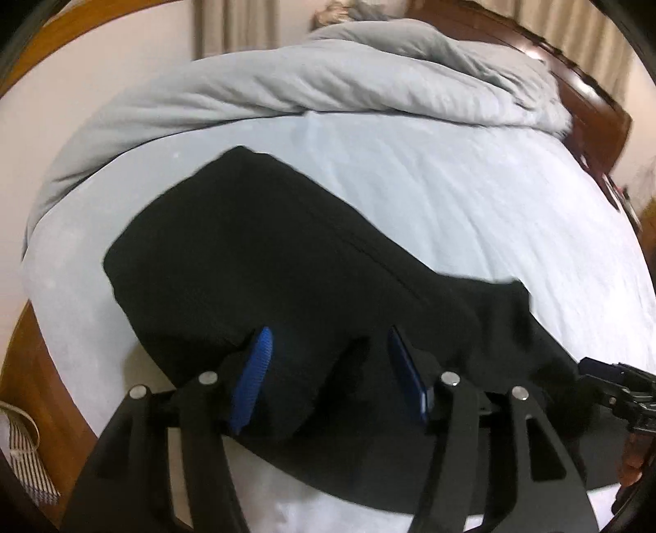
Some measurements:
Input: How far back from the lens is the grey duvet @ [349, 82]? Answer in meters.
Output: around 0.363 metres
